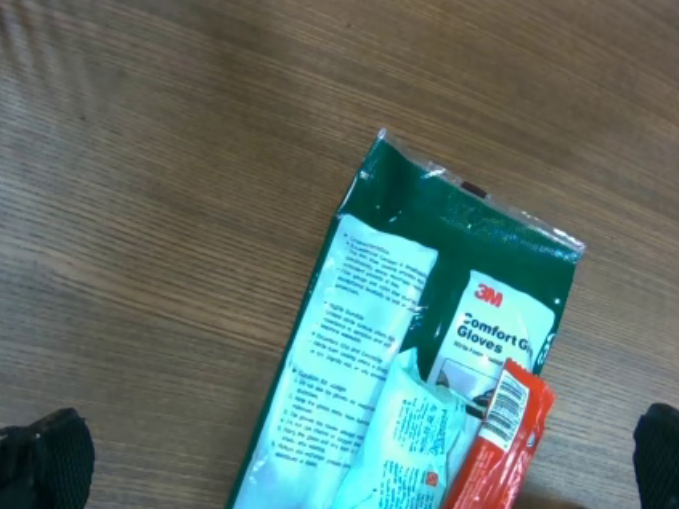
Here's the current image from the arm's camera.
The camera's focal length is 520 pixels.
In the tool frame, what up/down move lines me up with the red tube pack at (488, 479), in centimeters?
10.8 centimeters down
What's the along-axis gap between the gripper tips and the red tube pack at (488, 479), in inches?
about 3.3 inches
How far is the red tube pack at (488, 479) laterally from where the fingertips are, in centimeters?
5.2 centimeters right
